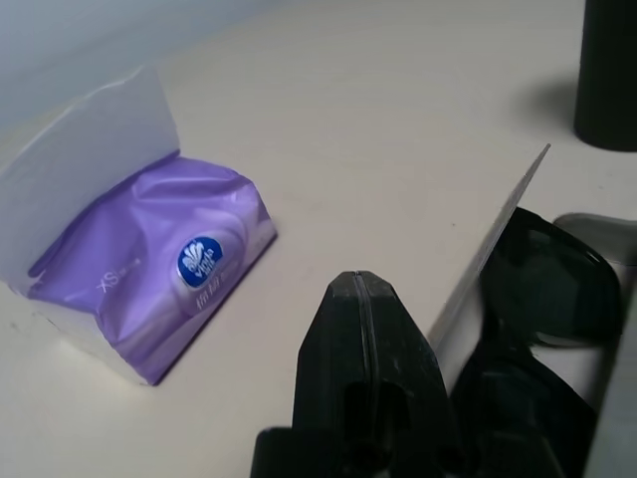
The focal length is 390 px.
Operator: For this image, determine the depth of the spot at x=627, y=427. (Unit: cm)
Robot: about 10.5 centimetres
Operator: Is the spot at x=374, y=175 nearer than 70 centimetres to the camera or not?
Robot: yes
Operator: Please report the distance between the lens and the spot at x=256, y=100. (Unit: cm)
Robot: about 46.2 centimetres
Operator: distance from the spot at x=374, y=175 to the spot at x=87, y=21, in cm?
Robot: about 121.4 centimetres
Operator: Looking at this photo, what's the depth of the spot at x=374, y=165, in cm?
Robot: about 28.6 centimetres
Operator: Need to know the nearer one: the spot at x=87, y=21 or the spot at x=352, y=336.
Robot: the spot at x=352, y=336
